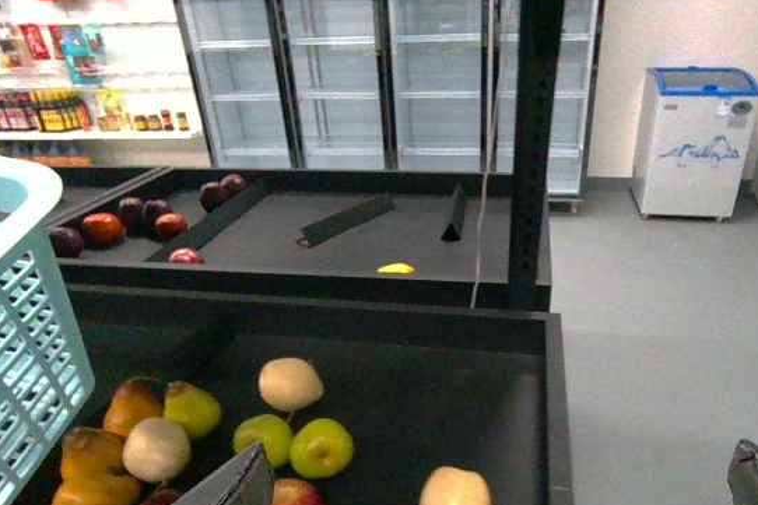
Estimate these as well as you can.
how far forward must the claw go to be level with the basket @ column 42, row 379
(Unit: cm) ~26.8 cm
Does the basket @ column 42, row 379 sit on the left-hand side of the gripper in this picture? yep
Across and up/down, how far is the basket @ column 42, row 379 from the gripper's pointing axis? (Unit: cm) 31.3 cm left; 17.2 cm down
